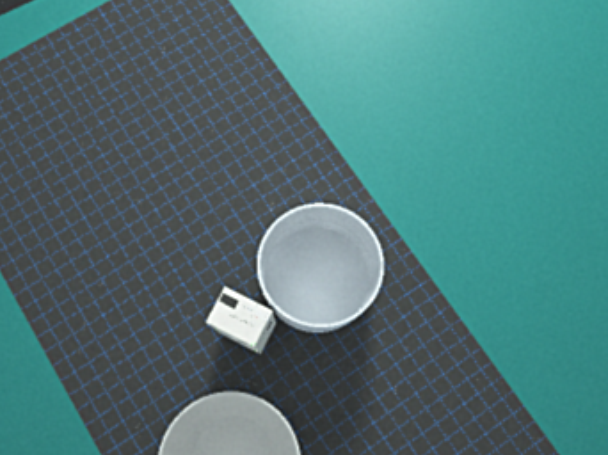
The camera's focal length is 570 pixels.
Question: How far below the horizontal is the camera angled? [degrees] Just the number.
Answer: 74

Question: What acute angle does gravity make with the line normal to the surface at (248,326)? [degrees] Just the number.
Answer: 0

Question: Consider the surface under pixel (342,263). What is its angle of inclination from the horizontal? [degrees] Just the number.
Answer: 0

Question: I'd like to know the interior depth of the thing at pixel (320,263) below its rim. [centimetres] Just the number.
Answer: 6.4

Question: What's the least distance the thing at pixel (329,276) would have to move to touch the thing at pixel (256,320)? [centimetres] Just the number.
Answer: 0.6

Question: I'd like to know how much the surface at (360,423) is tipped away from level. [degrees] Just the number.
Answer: 0

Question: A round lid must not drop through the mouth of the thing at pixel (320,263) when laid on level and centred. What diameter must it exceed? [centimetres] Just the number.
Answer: 10.4

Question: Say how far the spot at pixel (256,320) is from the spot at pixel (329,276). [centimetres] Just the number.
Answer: 12.4

